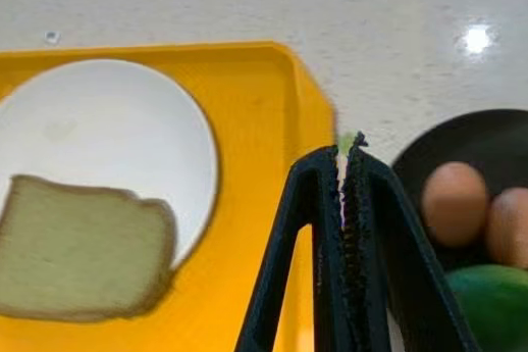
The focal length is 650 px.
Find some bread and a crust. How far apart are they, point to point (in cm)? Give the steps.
Bread: at (81, 251), depth ≈ 47.9 cm
Crust: at (81, 315), depth ≈ 46.3 cm
Difference across the image ≈ 4.5 cm
Depth difference = 47.9 − 46.3 = 1.6 cm
Distance = √(difference across the image² + depth difference²) = √(4.5² + 1.6²) = 4.8 cm
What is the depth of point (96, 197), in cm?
49.4
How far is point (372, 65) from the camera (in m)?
0.543
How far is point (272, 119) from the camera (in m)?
0.534
